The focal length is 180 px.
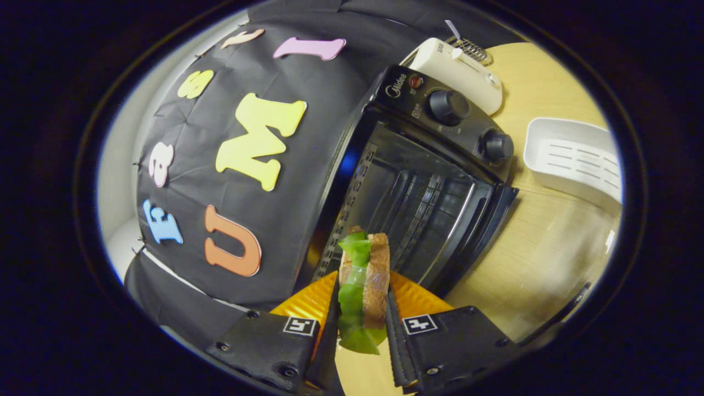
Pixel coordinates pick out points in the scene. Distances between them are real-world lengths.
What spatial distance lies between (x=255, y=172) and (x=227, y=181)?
137 millimetres

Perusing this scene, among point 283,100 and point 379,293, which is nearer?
point 379,293

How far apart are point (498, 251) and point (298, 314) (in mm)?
237

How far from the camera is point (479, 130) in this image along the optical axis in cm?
11.3

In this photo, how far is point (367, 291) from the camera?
3.90 inches

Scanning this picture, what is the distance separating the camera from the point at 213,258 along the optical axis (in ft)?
1.988

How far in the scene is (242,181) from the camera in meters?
0.553

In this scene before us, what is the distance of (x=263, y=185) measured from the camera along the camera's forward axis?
1.848ft

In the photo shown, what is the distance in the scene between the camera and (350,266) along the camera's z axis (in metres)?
0.112

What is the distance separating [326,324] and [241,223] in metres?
0.669

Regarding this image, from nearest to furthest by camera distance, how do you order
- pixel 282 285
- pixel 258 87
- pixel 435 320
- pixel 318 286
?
pixel 435 320, pixel 318 286, pixel 258 87, pixel 282 285

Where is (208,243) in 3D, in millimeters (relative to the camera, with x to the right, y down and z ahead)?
(-676, 220, 588)

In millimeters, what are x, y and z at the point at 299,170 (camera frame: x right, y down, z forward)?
(-179, -120, 558)

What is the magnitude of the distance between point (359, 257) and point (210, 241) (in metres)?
0.826

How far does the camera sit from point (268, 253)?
0.619 m

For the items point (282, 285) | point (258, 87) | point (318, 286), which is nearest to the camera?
point (318, 286)

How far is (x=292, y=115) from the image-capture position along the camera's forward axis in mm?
509

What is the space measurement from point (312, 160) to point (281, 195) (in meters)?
0.175

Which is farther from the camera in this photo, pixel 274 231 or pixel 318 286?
pixel 274 231

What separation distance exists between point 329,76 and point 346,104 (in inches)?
5.99

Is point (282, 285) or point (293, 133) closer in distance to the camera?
point (293, 133)

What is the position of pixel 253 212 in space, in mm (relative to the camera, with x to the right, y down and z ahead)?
(-370, 41, 578)

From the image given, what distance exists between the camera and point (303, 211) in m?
0.589
